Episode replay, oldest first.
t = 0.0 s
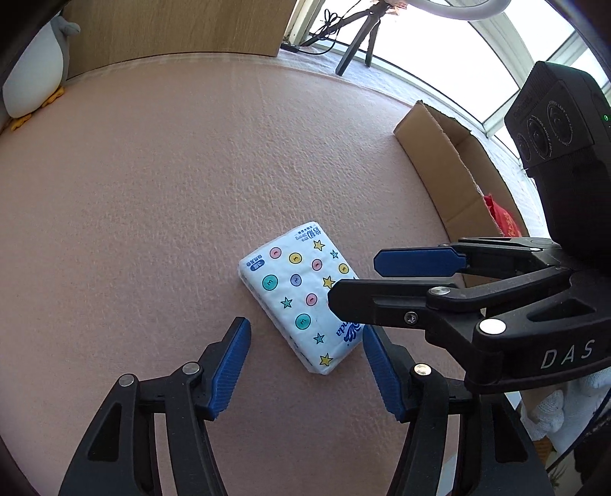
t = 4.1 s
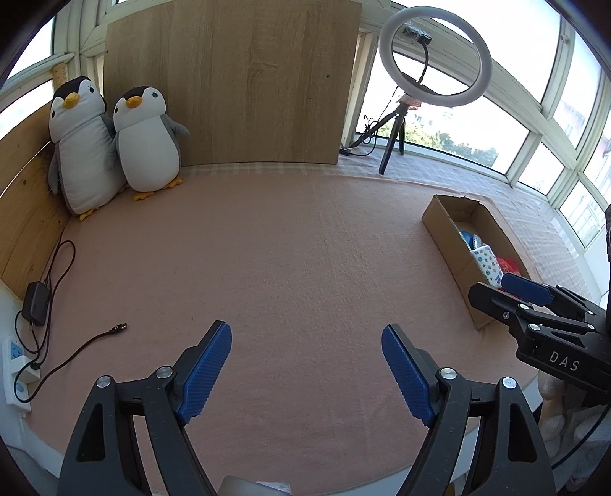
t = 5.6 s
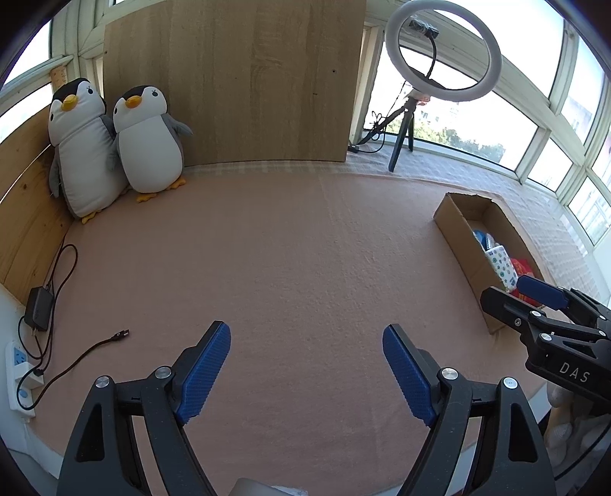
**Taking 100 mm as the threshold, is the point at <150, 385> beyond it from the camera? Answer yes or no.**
No.

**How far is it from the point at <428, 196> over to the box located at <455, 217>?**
Approximately 131 mm.

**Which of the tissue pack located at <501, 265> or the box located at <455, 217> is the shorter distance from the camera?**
The tissue pack.

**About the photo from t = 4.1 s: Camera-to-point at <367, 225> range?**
Approximately 396 mm.

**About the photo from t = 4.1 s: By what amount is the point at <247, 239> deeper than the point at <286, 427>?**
Approximately 143 mm.

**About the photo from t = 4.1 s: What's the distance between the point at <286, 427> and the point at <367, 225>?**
Approximately 331 mm.

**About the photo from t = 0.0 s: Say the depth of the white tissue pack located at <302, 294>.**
Approximately 119 mm.

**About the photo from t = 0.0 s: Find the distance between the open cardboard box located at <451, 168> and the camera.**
Approximately 206 mm.

